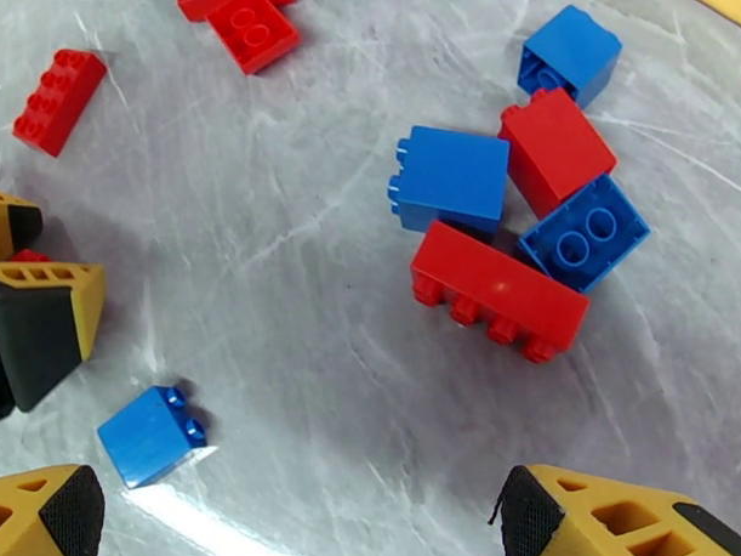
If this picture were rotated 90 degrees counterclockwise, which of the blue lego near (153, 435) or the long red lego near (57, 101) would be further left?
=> the long red lego
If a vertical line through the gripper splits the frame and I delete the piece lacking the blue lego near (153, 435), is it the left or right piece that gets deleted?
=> right
